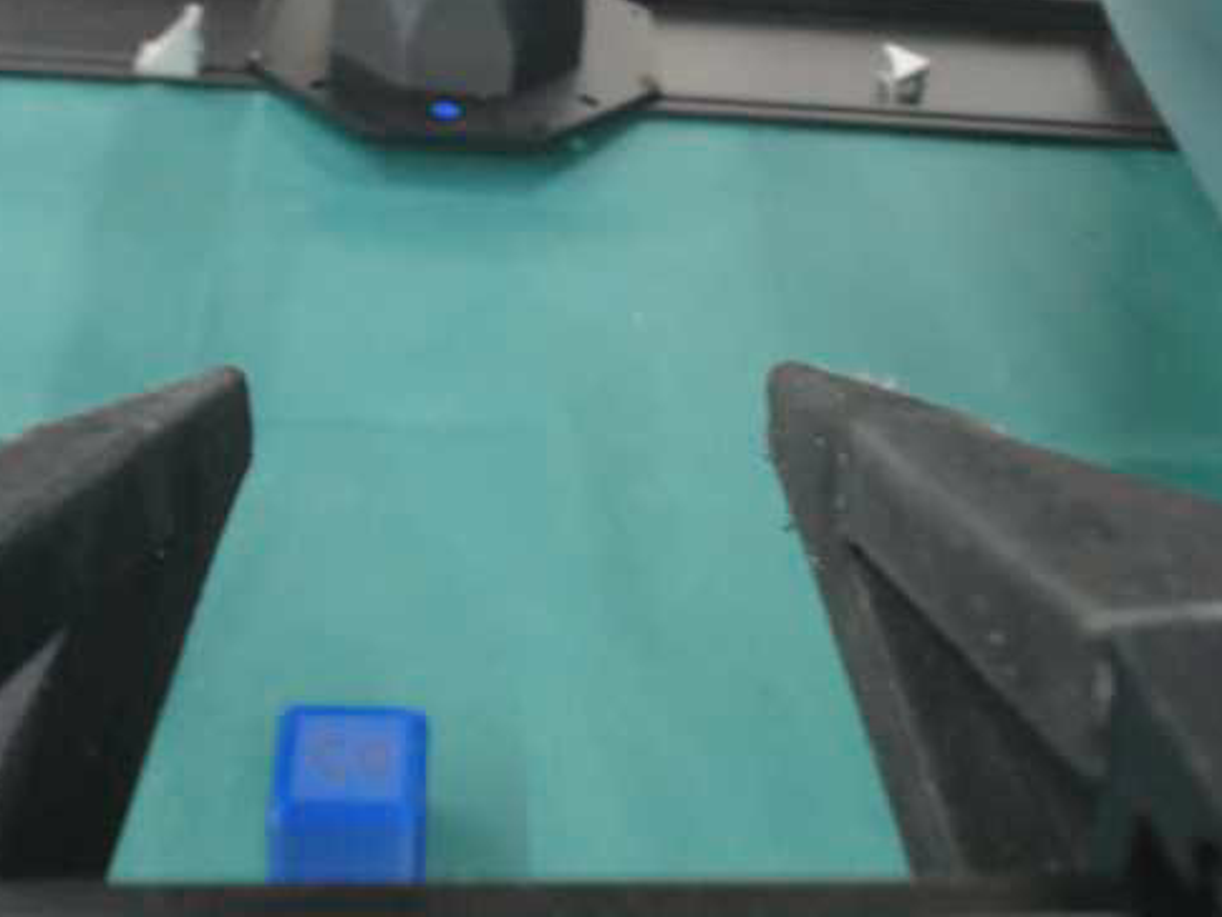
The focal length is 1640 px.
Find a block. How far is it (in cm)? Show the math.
Location: (351, 792)
Edges: (270, 794), (427, 794)
Size in pixels = 427 - 270 = 157 px
Real size ~ 3.7 cm
Depth = focal length * real size / size in pixels = 1640 * 3.7 / 157 = 38.6 cm
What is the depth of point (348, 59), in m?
0.753
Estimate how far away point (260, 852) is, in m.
0.439
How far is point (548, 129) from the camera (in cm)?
72.6
